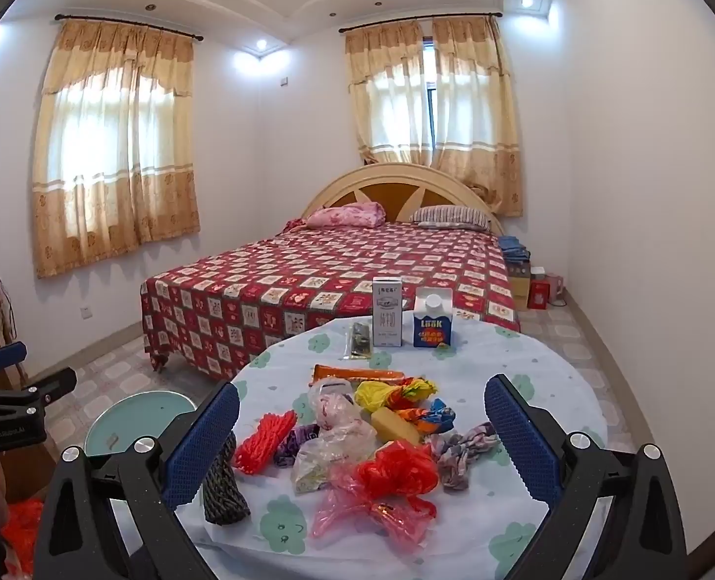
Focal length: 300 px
3D dist the spot at pixel (474, 337) to the spot at pixel (291, 250): 1.28 metres
Euclidean the spot at pixel (568, 403)–the spot at pixel (554, 149): 2.56 metres
distance from camera to the spot at pixel (291, 250): 1.66 metres
depth to the spot at pixel (261, 214): 3.22 metres
the spot at pixel (162, 128) depth value: 1.88 metres
the spot at pixel (554, 149) range from camera: 2.00 metres
depth reading for the spot at pixel (303, 502): 0.24 metres
